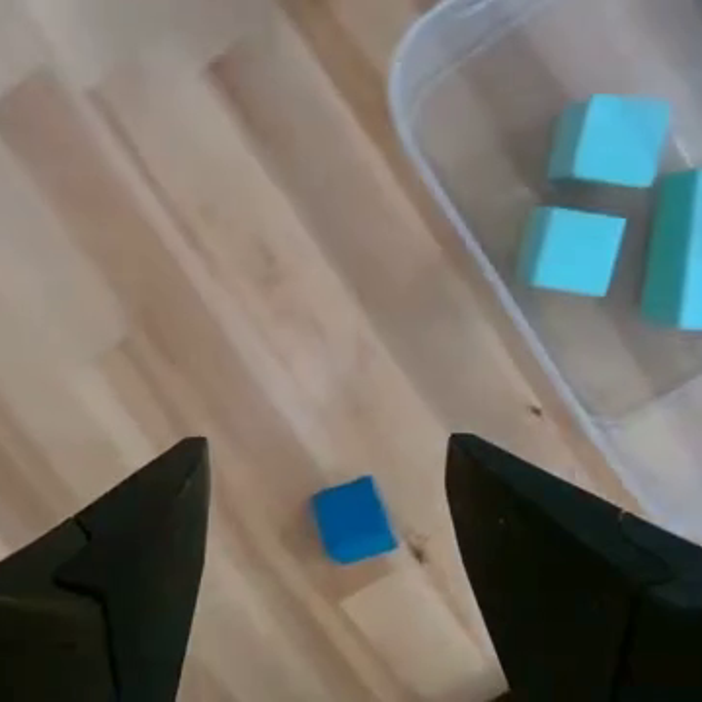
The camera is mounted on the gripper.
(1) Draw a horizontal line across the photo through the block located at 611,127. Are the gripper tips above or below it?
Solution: Below
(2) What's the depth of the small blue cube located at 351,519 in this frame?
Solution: 29.6 cm
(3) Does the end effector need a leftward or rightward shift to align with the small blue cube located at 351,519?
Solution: Right
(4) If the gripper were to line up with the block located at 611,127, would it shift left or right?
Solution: Right
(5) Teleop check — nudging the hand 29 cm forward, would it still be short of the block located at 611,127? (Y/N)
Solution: N
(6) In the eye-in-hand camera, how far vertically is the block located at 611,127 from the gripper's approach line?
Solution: Up by 5.2 cm
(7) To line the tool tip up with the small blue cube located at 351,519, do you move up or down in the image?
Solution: Down
